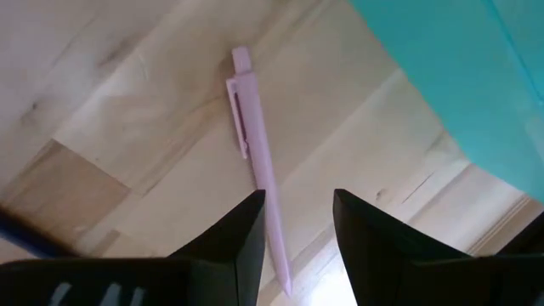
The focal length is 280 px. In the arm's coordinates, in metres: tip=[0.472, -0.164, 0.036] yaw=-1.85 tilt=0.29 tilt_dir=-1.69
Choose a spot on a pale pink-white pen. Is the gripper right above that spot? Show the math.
Pale pink-white pen: pixel (257, 169)
Where the gripper would land: (275, 165)
Error right in the image ≈ -0.010 m
Error up in the image ≈ -0.001 m
Image right, in the arm's axes = (cos(yaw), sin(yaw)) = (cos(-1.85), sin(-1.85)) = (-0.276, -0.961)
Image up, in the arm's axes = (-sin(yaw), cos(yaw)) = (0.961, -0.276)
Move = error right · image right + error up · image up = -0.010 · (-0.276, -0.961) + (-0.001) · (0.961, -0.276) = (0.002, 0.010) m
Target = tip + move = (0.472, -0.164) + (0.002, 0.010) = (0.474, -0.154) m
Length of the move = √(0.002² + 0.010²) = 0.010 m
Lined up (within 0.02 m)? 0.010 < 0.02, so yes
